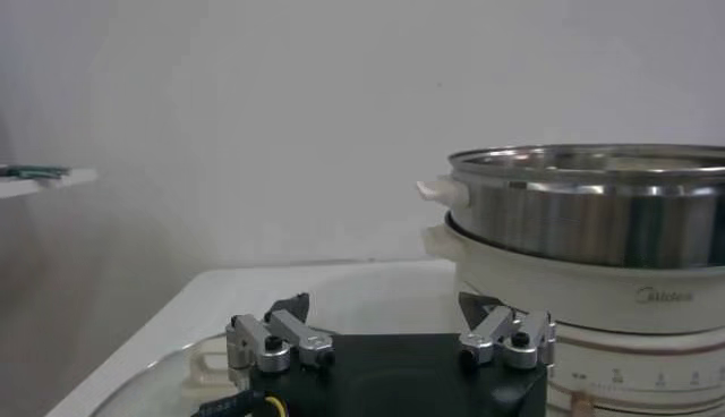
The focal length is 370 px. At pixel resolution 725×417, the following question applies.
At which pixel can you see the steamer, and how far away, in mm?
(590, 203), 273 mm

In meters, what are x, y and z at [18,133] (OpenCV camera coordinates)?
(-0.599, -0.136, 0.635)

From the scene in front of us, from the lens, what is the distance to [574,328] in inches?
11.63

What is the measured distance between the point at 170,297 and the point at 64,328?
0.224 m

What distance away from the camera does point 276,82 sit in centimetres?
63.0

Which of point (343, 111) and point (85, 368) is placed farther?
point (85, 368)

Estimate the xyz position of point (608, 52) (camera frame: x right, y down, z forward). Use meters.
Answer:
(0.419, -0.274, 0.635)

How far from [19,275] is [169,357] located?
0.506m

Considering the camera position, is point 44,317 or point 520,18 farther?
point 44,317

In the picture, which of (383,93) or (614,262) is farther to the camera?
(383,93)

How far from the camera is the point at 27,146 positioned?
2.102 feet

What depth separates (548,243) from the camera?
294 mm

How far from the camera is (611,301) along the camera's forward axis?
0.917ft

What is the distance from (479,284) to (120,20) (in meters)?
0.679

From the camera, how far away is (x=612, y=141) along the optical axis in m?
0.672

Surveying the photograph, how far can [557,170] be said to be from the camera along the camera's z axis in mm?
286

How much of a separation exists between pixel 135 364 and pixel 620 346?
1.605ft

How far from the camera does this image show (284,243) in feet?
2.284
